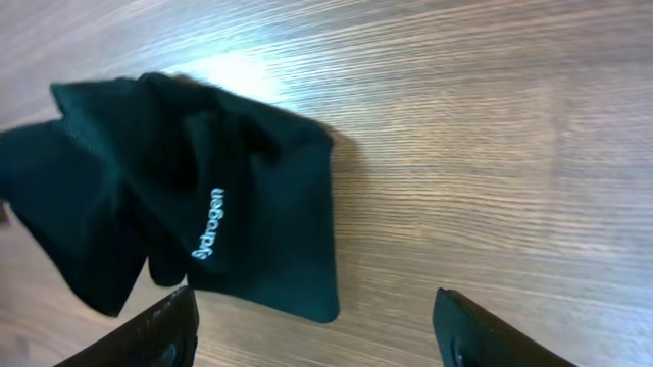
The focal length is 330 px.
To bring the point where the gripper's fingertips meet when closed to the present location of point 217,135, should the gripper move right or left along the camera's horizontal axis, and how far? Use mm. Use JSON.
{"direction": "left", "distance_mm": 78}

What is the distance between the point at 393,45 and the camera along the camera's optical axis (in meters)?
0.212

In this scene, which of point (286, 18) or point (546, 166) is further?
point (286, 18)

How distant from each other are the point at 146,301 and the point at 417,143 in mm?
361

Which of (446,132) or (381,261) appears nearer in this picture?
(446,132)

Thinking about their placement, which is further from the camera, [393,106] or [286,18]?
[286,18]

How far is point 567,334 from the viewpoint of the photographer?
0.655ft

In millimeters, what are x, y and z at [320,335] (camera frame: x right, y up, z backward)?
(-2, -132, -284)

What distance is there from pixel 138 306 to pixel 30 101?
0.295 metres

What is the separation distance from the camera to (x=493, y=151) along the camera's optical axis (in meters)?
0.198

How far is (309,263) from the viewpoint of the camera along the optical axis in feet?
0.819

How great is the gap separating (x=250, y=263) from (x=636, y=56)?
0.263 meters

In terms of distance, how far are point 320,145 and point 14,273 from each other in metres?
0.612

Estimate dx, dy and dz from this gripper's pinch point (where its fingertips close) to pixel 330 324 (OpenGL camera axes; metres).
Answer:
(0.006, -0.085, -0.182)

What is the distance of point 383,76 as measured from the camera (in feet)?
0.717

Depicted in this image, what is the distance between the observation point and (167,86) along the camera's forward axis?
26.3cm

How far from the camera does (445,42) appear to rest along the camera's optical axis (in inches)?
7.81

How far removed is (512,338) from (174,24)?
326 mm

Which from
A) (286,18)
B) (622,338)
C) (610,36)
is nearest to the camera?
(610,36)

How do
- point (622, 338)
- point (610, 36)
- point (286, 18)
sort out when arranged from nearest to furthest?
point (610, 36) < point (622, 338) < point (286, 18)

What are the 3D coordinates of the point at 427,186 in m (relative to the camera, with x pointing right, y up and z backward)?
(0.069, -0.002, -0.220)

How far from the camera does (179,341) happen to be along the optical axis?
8.2 centimetres

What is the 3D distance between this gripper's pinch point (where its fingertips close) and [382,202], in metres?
0.149

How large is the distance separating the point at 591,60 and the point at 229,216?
0.778 feet

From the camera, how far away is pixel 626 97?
0.167 meters

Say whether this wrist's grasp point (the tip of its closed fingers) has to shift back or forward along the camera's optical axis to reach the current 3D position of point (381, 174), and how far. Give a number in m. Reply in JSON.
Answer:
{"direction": "forward", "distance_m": 0.137}

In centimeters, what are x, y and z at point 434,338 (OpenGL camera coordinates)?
(8.0, -11.4, -23.8)
